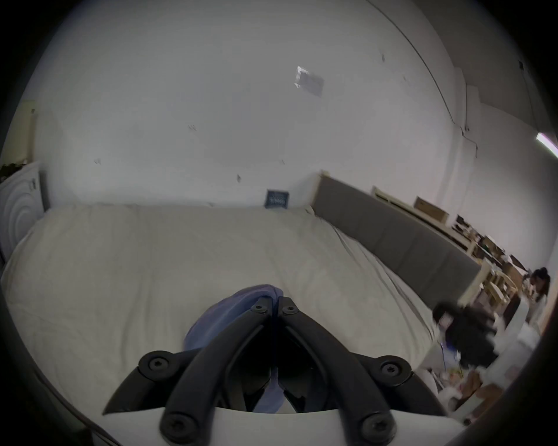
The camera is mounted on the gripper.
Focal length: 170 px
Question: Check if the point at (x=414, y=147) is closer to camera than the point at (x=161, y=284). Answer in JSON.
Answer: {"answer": false}

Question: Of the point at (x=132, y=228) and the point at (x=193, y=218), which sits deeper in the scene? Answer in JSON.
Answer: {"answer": "point at (x=193, y=218)"}

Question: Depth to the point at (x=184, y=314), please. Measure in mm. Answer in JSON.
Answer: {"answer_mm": 336}

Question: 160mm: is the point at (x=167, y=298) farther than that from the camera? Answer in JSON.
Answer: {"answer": true}

